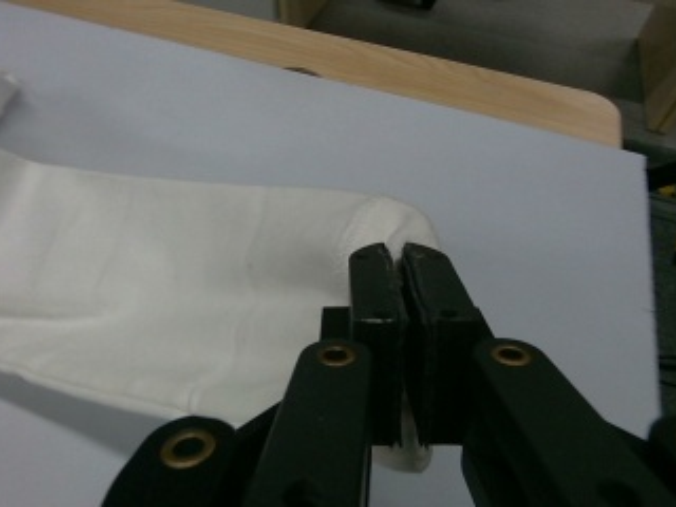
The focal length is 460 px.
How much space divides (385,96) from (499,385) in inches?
11.41

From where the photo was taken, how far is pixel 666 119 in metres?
1.200

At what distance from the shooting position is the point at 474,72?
14.85 inches

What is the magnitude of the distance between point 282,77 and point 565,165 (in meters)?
0.203

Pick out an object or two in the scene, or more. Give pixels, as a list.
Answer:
- sleeve cuff (400, 224)

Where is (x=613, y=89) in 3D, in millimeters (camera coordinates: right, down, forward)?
(831, -494, 1345)

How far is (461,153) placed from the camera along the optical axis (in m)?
0.286

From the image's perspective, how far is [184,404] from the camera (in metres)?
0.182

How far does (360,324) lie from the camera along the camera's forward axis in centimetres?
7.7

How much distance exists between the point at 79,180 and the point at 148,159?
45 mm

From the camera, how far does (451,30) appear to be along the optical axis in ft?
5.026

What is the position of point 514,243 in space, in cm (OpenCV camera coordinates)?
(9.4, -0.5, 24.1)

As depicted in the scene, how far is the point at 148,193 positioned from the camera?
9.16 inches

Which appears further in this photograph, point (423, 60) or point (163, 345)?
point (423, 60)

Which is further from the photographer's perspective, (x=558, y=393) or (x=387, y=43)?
(x=387, y=43)

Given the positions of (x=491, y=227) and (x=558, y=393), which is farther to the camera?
(x=491, y=227)

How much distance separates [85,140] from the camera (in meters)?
0.285

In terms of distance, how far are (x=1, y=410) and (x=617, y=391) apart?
25.3 cm
